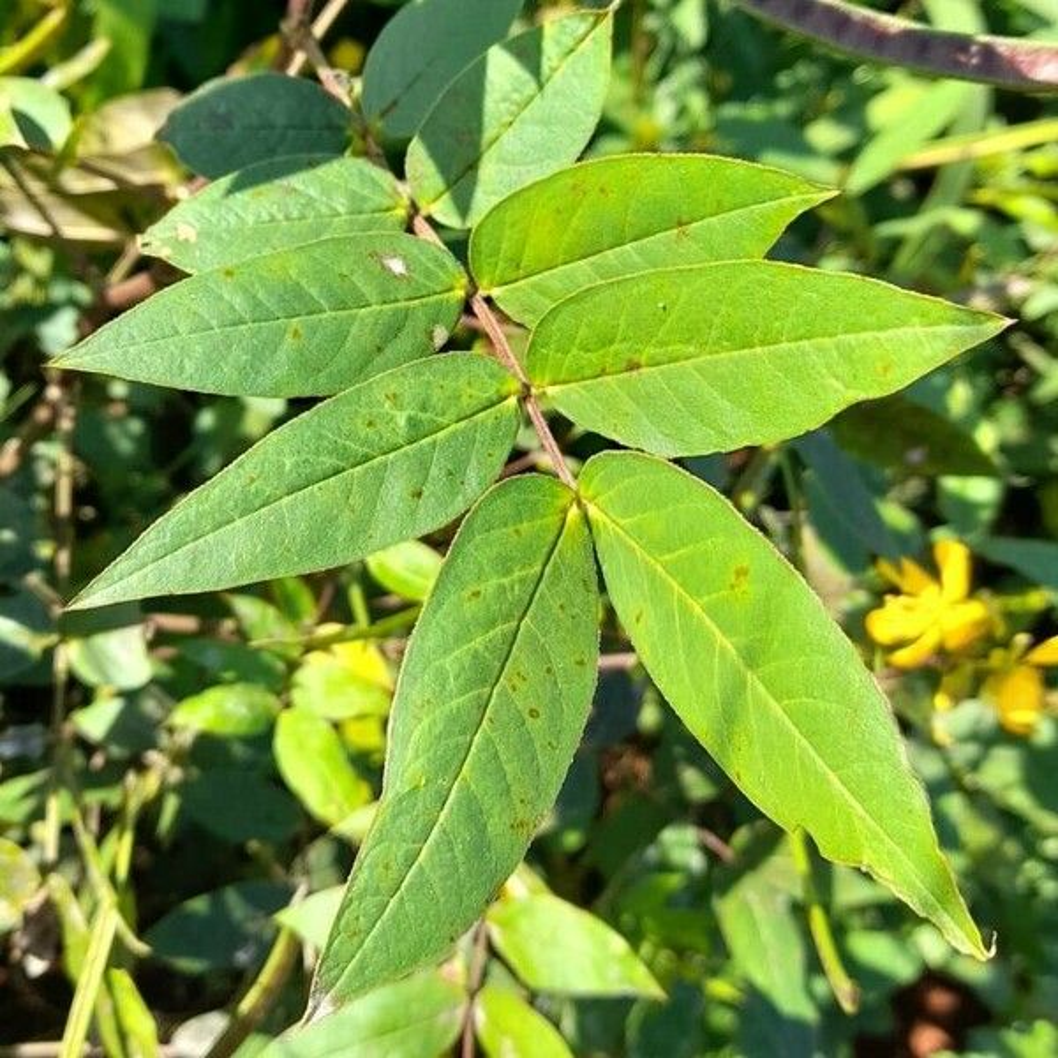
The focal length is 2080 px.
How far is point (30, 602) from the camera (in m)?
0.42
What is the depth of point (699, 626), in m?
0.26
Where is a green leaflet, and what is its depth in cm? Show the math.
Location: (475, 734)
Edge pixels: (321, 1014), (559, 485)
Apparent size = sqrt((559 - 321)^2 + (1014 - 485)^2) = 580 px
Actual size: about 7.1 cm
Distance = focal length * actual size / apparent size = 2080 * 7.1 / 580 = 25.5 cm
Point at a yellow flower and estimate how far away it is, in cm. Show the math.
Location: (930, 609)
Edge pixels: (889, 660), (968, 549)
Apparent size = sqrt((968 - 889)^2 + (660 - 549)^2) = 136 px
Actual size: about 2.8 cm
Distance = focal length * actual size / apparent size = 2080 * 2.8 / 136 = 42.8 cm
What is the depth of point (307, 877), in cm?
42.8
